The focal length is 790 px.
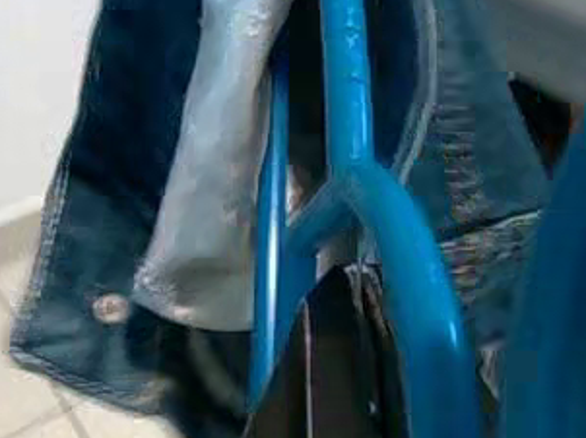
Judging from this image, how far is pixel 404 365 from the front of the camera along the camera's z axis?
76mm

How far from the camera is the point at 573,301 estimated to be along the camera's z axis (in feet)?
0.211

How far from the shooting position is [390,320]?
8.0 cm

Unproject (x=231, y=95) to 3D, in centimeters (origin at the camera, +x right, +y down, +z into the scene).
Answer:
(-1.1, -2.2, 14.2)

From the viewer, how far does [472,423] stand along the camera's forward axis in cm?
6.9

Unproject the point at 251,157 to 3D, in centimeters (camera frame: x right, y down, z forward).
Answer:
(-0.8, -1.1, 14.2)

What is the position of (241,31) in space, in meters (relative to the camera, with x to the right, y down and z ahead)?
(-0.009, -0.034, 0.142)

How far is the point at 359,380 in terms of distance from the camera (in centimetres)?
7.7

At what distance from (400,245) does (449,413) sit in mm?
20

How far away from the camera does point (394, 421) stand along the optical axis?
7.4 centimetres

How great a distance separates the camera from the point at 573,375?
2.50 inches

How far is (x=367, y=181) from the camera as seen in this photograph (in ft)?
0.333

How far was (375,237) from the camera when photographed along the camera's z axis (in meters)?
0.090
